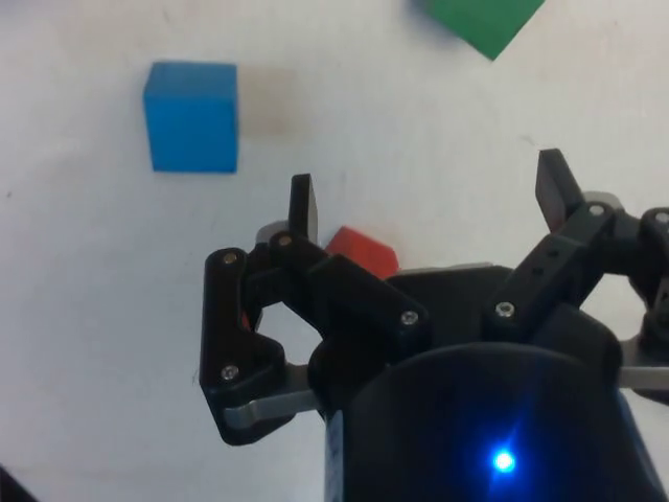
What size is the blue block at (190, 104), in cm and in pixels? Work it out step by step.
Physical span ≈ 6.7 cm
Edge pixels: (190, 62), (190, 172)
Span in the image = 172 - 62 = 110 px
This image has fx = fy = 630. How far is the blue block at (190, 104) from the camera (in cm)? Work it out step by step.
Depth = focal length · physical span / span in the image = 630 · 6.7 / 110 = 38.4 cm
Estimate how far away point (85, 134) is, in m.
0.414
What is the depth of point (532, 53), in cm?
41.0
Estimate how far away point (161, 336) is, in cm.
53.7
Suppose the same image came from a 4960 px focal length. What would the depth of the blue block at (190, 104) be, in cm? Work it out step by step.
Depth = focal length · physical span / span in the image = 4960 · 6.7 / 110 = 302.1 cm
